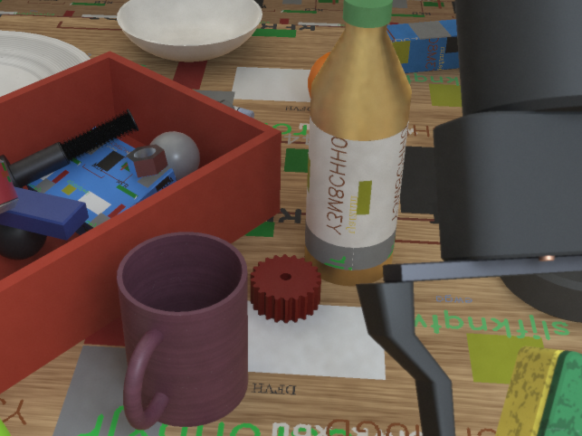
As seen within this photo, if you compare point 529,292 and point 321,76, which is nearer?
point 321,76

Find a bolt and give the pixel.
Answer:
[68, 151]

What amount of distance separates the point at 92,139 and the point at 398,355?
17.77 inches

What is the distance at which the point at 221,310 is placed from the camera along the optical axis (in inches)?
19.48

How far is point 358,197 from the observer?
0.601m

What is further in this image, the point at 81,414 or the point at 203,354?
the point at 81,414

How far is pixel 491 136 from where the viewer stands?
28.9cm

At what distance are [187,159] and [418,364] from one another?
1.447ft

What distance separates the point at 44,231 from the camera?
605mm

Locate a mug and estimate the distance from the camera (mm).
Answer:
(186, 343), 498 mm

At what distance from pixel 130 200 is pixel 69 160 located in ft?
0.220

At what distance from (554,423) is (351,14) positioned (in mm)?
322

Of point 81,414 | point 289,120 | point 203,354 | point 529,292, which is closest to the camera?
point 203,354

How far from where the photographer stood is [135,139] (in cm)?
79.6

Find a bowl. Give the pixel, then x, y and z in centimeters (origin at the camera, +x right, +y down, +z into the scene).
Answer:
(189, 22), at (-11.2, -21.7, 98.8)

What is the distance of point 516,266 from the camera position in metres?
0.300

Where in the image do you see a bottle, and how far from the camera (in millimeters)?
(357,146), 577 millimeters

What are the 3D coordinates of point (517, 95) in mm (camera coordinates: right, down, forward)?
(73, -40, 293)

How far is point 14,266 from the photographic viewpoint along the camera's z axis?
0.651 metres

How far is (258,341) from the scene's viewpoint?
1.967ft

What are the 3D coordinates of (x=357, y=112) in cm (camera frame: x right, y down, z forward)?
(4.1, -6.6, 56.3)
